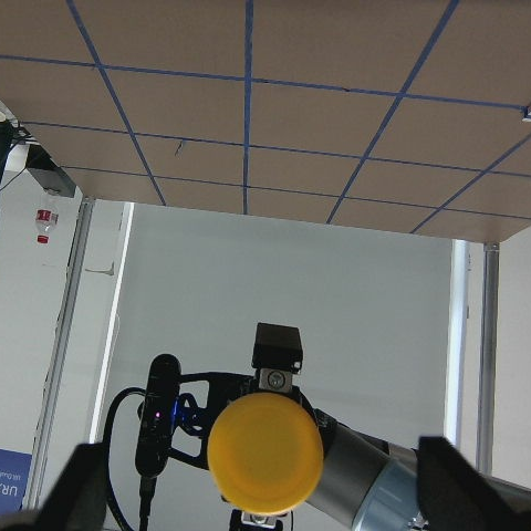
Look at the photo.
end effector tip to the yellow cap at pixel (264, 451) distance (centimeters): 12
